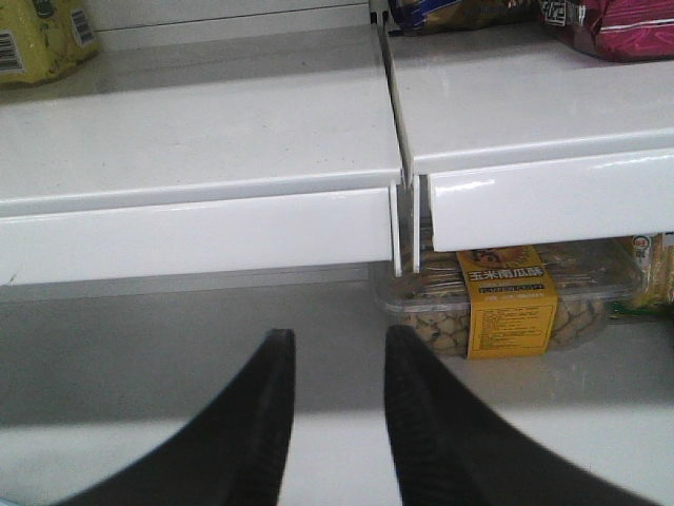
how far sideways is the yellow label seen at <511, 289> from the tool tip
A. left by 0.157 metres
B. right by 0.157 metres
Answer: B
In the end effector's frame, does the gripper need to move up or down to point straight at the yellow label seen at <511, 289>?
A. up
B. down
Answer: B
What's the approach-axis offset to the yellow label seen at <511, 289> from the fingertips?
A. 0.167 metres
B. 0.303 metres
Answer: B
